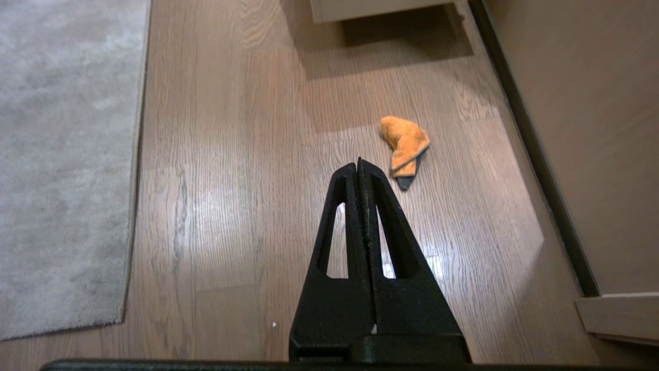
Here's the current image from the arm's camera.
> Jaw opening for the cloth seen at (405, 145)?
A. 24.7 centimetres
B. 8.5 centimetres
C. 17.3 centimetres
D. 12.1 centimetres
B
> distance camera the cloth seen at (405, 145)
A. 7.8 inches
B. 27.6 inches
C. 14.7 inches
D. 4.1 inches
B
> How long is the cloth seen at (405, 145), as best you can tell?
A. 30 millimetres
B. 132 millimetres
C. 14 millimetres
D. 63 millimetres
B
